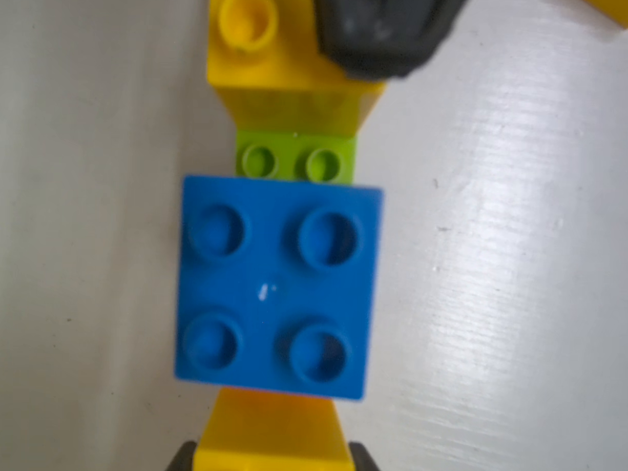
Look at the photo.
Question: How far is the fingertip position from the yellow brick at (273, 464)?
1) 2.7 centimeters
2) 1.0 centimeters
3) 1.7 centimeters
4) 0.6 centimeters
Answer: 1

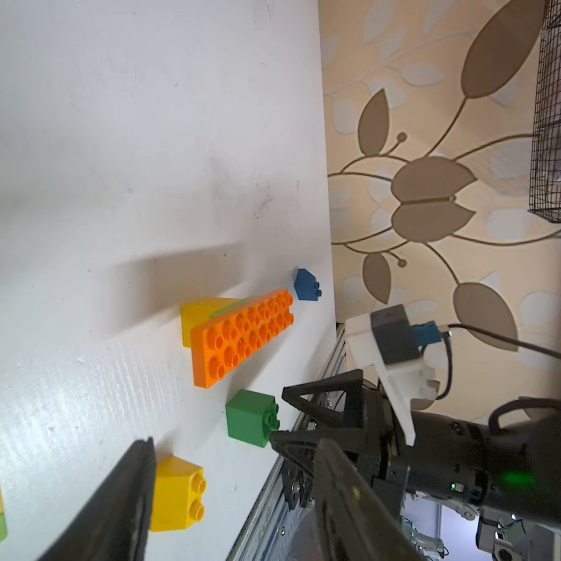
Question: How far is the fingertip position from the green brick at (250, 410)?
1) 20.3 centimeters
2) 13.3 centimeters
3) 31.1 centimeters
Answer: 1

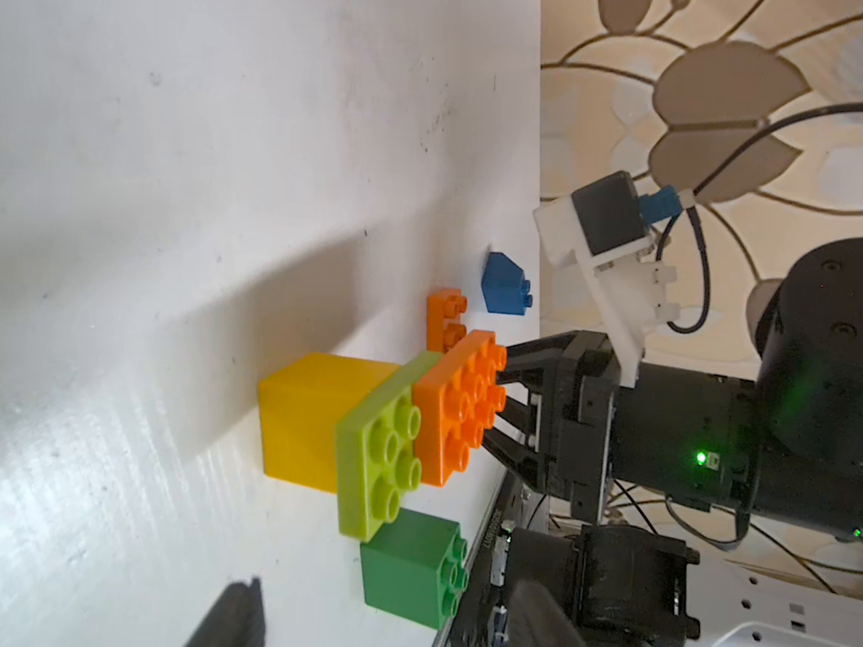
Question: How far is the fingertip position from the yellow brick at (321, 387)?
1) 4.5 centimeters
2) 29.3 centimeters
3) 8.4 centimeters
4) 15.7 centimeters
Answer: 3

